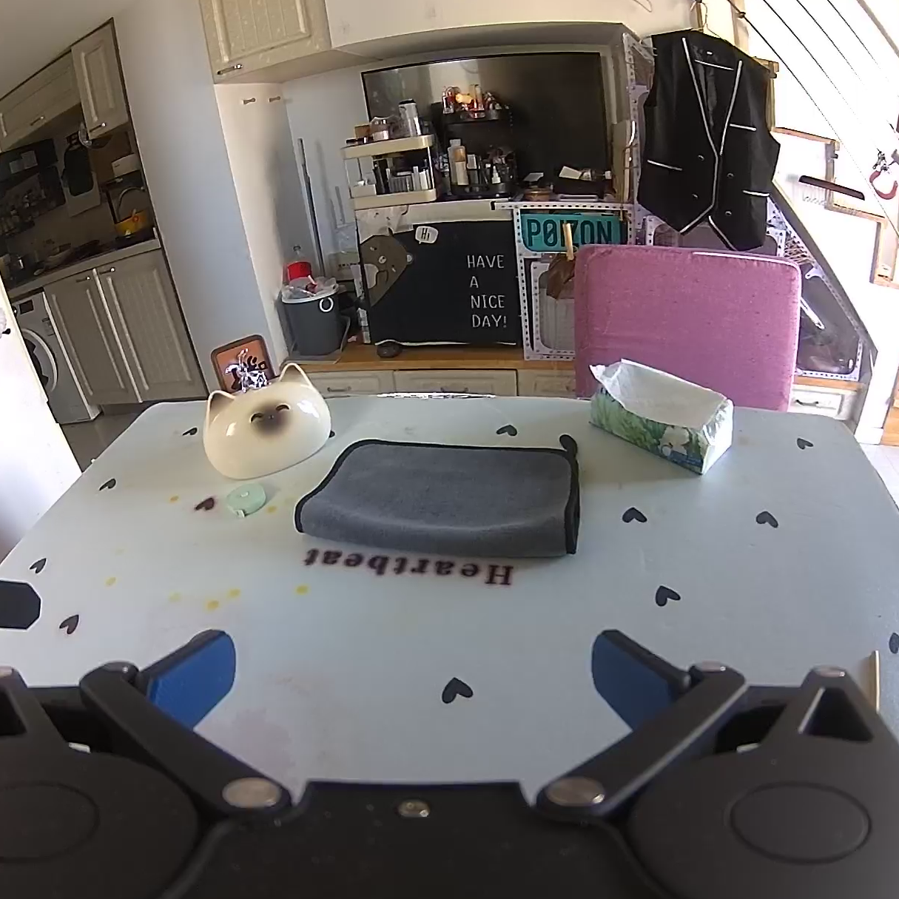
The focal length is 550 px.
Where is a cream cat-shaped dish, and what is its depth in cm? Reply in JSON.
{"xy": [264, 431], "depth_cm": 67.5}
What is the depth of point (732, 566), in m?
0.479
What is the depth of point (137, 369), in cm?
246.9
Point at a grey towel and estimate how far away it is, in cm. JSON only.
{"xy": [420, 497], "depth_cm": 61.4}
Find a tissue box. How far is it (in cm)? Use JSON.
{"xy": [663, 414], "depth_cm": 58.8}
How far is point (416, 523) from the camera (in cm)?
57.6
